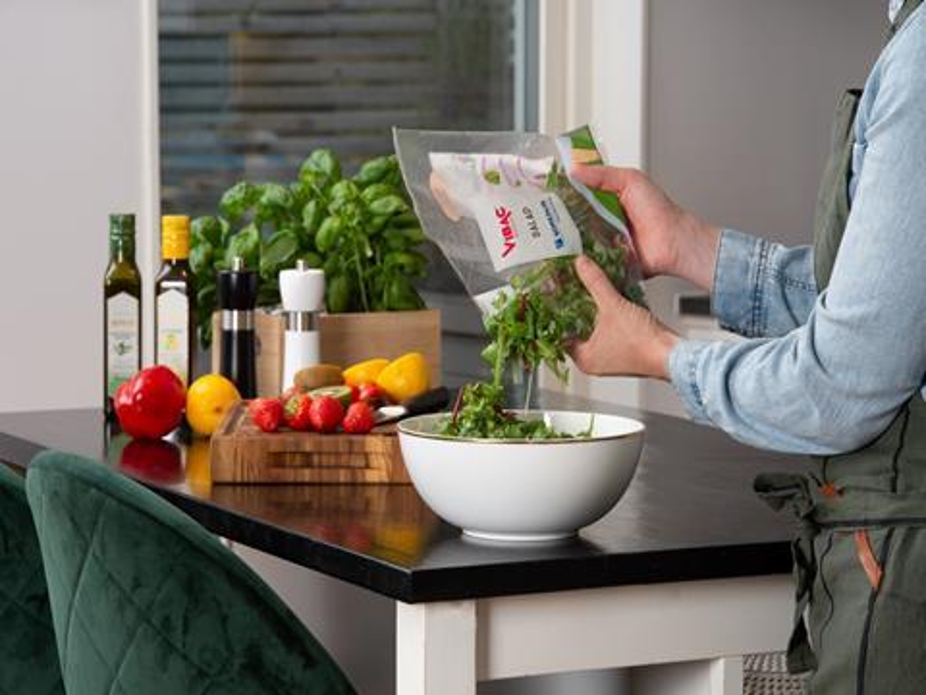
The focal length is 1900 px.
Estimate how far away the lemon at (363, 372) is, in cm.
254.1
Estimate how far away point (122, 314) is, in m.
2.775
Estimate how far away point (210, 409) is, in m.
2.557
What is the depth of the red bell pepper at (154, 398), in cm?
255.5
